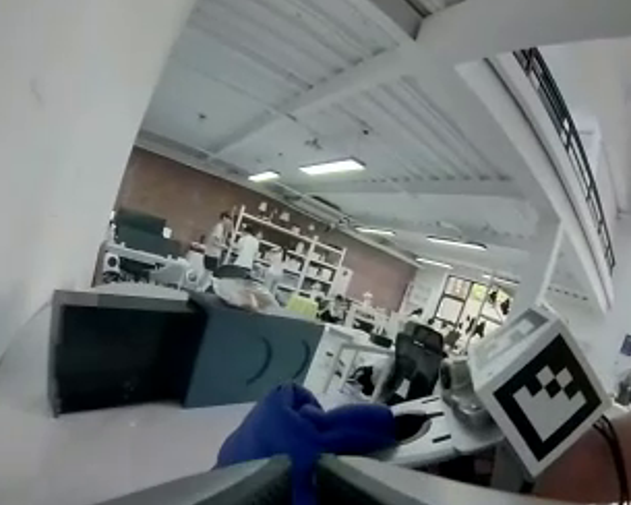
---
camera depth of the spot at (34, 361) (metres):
0.30
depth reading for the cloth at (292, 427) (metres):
0.18
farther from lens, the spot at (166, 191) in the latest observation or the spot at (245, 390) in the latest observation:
spot at (166, 191) in the latest observation
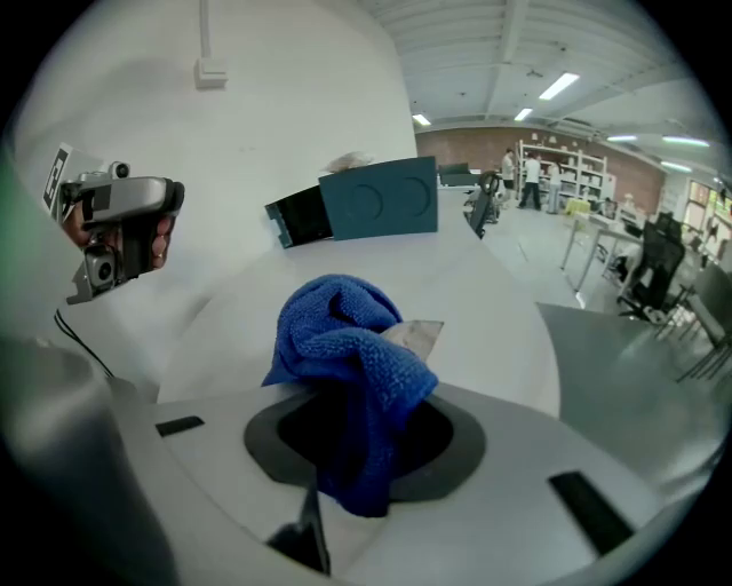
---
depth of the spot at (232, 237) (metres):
0.39
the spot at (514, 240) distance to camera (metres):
2.22
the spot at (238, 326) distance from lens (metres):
0.21
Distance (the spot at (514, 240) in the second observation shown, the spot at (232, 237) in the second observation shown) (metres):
3.28
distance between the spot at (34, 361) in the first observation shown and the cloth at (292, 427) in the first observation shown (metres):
0.38
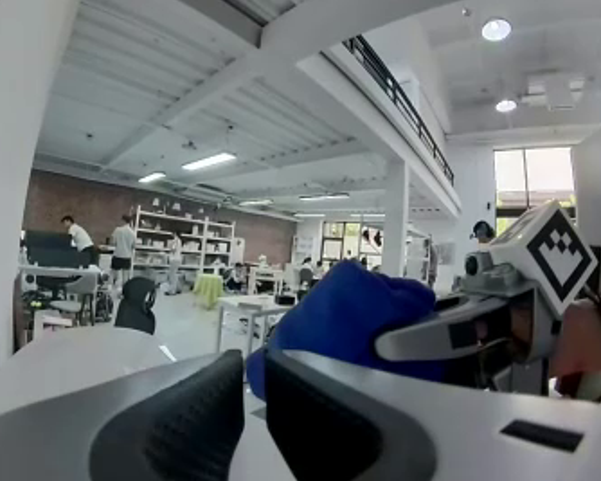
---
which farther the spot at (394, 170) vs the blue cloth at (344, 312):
spot at (394, 170)
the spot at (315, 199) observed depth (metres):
4.75
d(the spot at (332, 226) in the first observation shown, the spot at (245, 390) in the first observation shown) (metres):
4.62
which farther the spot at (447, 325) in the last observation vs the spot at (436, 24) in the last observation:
spot at (436, 24) in the last observation
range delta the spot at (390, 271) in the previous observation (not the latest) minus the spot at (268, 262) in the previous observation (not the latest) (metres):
-0.15
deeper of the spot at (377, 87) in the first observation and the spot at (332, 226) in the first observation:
spot at (332, 226) in the first observation
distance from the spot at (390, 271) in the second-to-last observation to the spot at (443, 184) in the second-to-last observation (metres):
3.75
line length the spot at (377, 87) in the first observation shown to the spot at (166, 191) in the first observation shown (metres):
3.85
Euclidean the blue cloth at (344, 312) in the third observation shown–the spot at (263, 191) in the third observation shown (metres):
4.81
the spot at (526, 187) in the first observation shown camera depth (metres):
2.56
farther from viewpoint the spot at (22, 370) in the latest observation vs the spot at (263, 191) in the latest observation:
spot at (263, 191) in the latest observation
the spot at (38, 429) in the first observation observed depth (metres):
0.21
